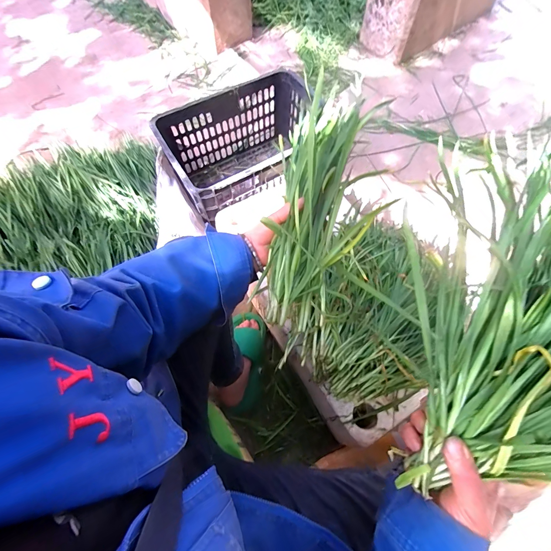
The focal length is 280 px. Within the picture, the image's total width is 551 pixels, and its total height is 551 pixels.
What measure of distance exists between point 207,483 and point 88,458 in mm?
143

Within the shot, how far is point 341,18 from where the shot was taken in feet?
4.74

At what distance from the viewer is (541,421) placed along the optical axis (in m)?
0.23

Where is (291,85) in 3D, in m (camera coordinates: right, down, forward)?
(0.053, -0.633, 0.936)

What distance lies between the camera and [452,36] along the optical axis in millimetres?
1415

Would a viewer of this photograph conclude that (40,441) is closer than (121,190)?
Yes

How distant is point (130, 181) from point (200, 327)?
2.156 feet

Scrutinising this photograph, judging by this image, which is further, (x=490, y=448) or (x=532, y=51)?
(x=532, y=51)

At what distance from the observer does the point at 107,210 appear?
808 millimetres

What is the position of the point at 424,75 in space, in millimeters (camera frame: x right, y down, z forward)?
(686, -923, 1296)

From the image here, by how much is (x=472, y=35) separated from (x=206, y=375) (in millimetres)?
1988

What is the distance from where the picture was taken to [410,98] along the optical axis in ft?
4.02

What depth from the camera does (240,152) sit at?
3.528 ft

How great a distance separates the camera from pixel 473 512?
0.24m

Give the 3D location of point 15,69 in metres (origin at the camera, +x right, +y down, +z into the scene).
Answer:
(-1.115, -0.885, 1.206)

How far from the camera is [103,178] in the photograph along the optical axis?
2.678ft

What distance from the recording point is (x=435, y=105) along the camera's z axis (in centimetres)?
121.2

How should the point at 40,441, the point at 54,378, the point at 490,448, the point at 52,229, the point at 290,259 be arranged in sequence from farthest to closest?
the point at 52,229, the point at 290,259, the point at 490,448, the point at 54,378, the point at 40,441

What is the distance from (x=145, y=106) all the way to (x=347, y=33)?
3.603ft

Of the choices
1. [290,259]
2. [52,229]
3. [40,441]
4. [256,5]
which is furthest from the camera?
[256,5]

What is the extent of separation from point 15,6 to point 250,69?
3.675 ft

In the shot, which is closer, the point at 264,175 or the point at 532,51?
the point at 264,175

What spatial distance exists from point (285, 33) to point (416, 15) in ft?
1.98
